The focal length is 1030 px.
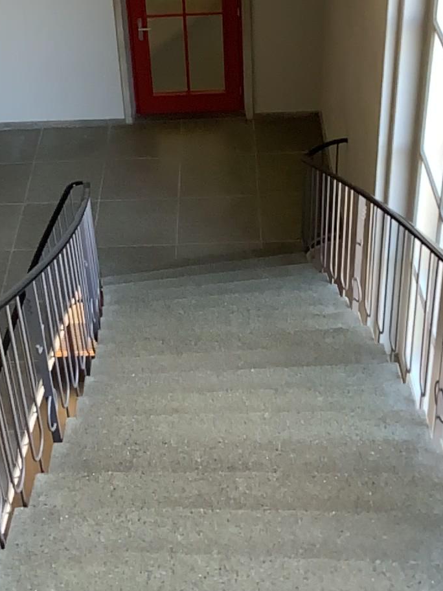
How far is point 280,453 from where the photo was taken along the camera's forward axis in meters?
4.29

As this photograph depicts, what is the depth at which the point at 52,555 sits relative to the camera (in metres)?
3.46

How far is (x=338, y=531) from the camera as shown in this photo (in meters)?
3.62

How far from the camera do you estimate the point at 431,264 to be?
15.1 ft

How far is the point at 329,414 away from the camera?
15.5ft

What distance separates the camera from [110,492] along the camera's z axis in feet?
13.0

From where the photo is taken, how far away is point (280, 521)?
12.1 ft

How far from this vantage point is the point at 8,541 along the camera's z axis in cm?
358
